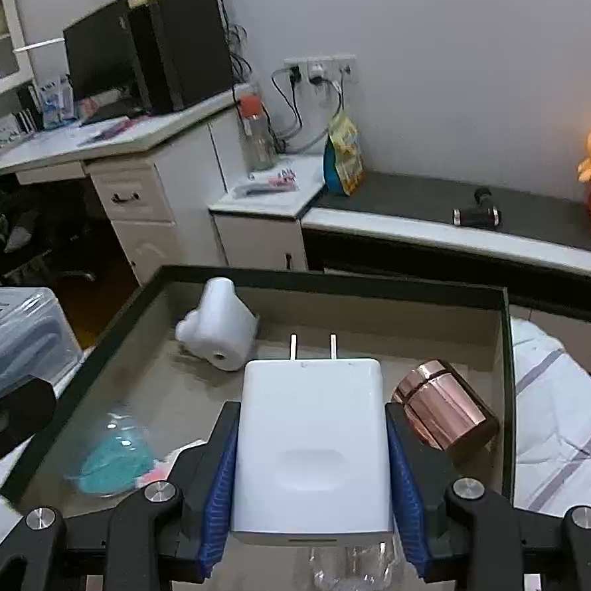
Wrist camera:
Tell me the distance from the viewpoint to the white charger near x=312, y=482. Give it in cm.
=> 9.1 centimeters.
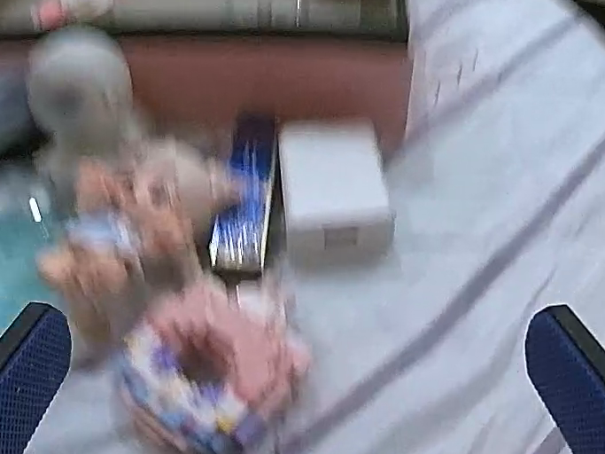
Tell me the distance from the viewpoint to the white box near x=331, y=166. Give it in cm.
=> 20.9 centimeters.
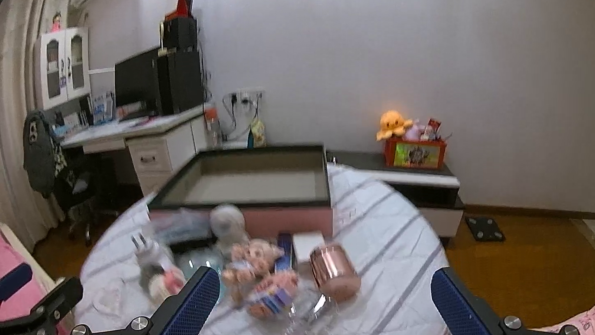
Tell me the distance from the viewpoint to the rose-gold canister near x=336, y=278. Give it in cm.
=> 23.6 centimeters.
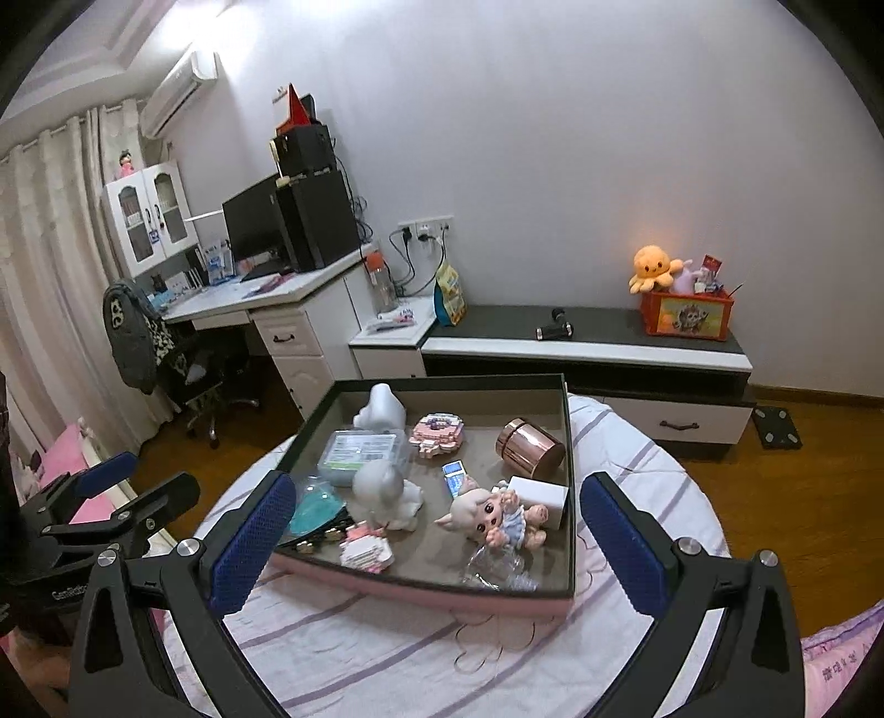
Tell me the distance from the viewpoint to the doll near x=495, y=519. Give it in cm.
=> 23.4 centimeters.
